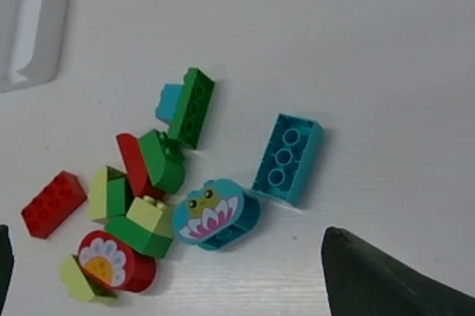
Operator: If the arm slides the green lego seen at (196, 92) to the right in the image, does that move it away from or toward the teal-blue lego seen at (295, 140)?
Robot: toward
Operator: After a horizontal flip of the picture, would the yellow-green lego seen at (147, 212) sit further to the left or right than the teal-blue lego seen at (295, 140)?
Robot: right
